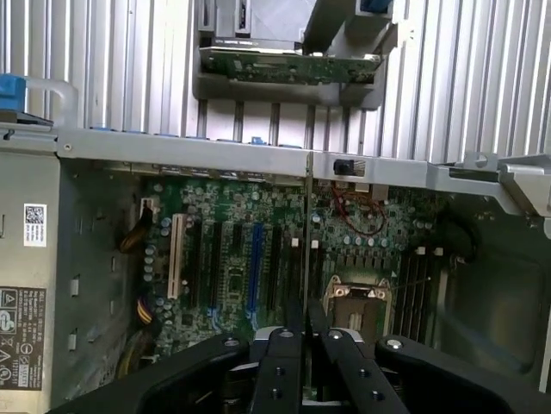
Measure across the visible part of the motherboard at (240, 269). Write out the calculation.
Real size ≈ 27.3 cm
Edge pixels: (143, 266), (398, 274)
Size in the image = √((398 - 143)² + (274 - 266)²) = 255 px
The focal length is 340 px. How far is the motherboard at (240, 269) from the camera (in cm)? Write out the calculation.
Depth = focal length · real size / size in the image = 340 · 27.3 / 255 = 36.4 cm
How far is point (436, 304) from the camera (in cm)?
38.0
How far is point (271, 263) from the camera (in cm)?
35.7
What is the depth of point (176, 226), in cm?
34.1
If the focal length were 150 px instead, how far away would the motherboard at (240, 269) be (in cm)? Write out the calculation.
Depth = focal length · real size / size in the image = 150 · 27.3 / 255 = 16.1 cm
